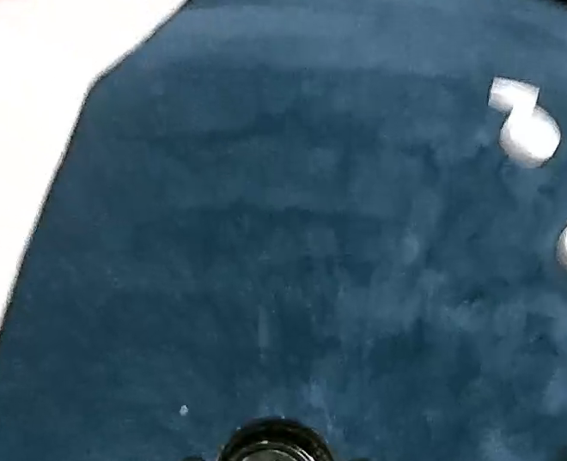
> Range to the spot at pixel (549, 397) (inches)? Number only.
6.7
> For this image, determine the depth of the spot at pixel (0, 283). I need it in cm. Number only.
17.8
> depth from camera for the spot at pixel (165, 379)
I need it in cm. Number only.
16.2
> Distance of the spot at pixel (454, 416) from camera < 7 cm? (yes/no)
no
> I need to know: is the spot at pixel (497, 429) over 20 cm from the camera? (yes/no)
no
